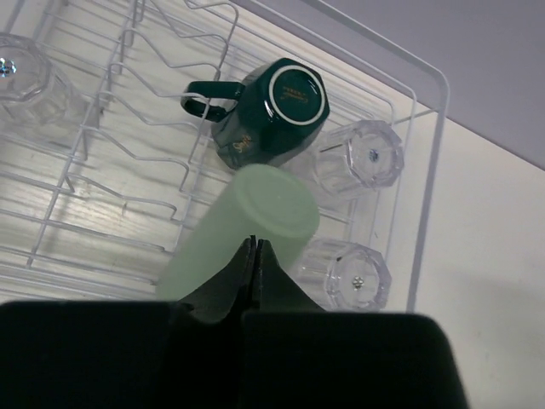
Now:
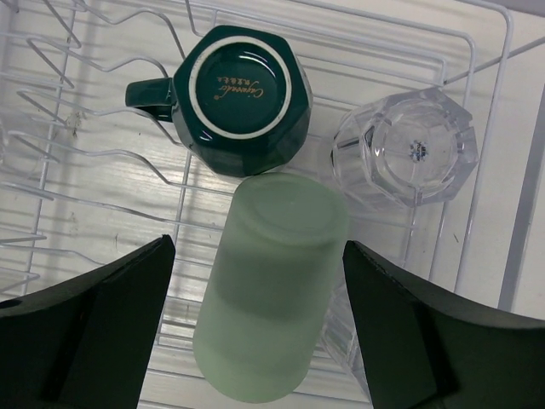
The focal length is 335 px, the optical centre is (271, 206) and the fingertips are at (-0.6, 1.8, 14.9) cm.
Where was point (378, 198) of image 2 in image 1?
[346, 183]
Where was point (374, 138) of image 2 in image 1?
[352, 143]
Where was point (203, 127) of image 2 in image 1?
[273, 112]
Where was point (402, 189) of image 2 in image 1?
[365, 175]
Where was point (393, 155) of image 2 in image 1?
[361, 155]
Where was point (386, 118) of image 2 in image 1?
[359, 131]
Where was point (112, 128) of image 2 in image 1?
[137, 114]
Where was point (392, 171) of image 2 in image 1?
[360, 164]
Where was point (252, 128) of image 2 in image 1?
[301, 119]
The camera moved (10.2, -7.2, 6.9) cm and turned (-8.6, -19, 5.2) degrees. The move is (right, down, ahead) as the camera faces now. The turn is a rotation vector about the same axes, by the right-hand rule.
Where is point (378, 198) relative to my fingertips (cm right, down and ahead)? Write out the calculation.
Same point in image 1: (346, 183)
Lens distortion: small
Corrected for the turn = (346, 183) rotated by (8.6, 19, -5.2) degrees = (476, 110)
Disparity in x = 476 - 378 = 98 px
Pixels from centre = 476 - 271 = 205 px
Depth = (focal length * move right - pixels from centre * move ahead) / disparity = (335 * 10.2 - 205 * 6.9) / 98 = (3417 - 1414.5) / 98 = 2002.5 / 98 = 20.4 cm
Right of the camera = (x - centre x) * depth / focal length = (378 - 271) * 20.4 / 335 = 6.5 cm
Down from the camera = (y - centre y) * depth / focal length = (198 - 206) * 20.4 / 335 = -0.5 cm
Offset = (right, down, depth) - fingertips = (6.5, -0.5, 20.4) - (-0.6, 1.8, 14.9) = (7.1, -2.3, 5.5) cm
Is that point where the fingertips would close? no
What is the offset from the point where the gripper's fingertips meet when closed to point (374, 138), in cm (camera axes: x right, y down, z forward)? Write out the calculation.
Same point in image 1: (352, 143)
Lens distortion: small
Corrected for the turn = (352, 143) rotated by (8.6, 19, -5.2) degrees = (482, 60)
Disparity in x = 482 - 374 = 108 px
Pixels from centre = 482 - 271 = 211 px
Depth = (focal length * move right - pixels from centre * move ahead) / disparity = (335 * 10.2 - 211 * 6.9) / 108 = (3417 - 1455.9) / 108 = 1961.1 / 108 = 18.2 cm
Right of the camera = (x - centre x) * depth / focal length = (374 - 271) * 18.2 / 335 = 5.6 cm
Down from the camera = (y - centre y) * depth / focal length = (138 - 206) * 18.2 / 335 = -3.7 cm
Offset = (right, down, depth) - fingertips = (5.6, -3.7, 18.2) - (-0.6, 1.8, 14.9) = (6.2, -5.5, 3.3) cm
Is that point where the fingertips would close? no
